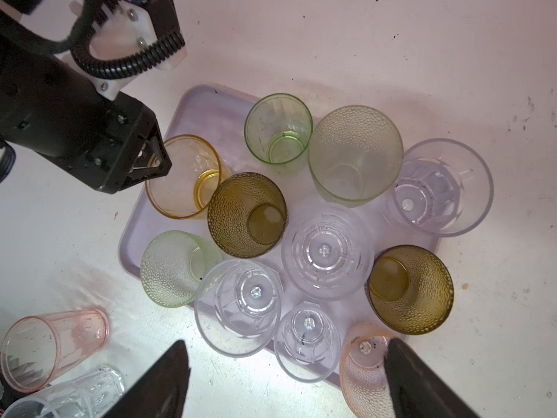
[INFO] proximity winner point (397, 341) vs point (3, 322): point (397, 341)
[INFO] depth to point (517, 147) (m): 0.300
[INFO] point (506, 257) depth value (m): 0.283
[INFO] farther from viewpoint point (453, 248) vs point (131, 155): point (453, 248)
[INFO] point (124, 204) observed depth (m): 0.374
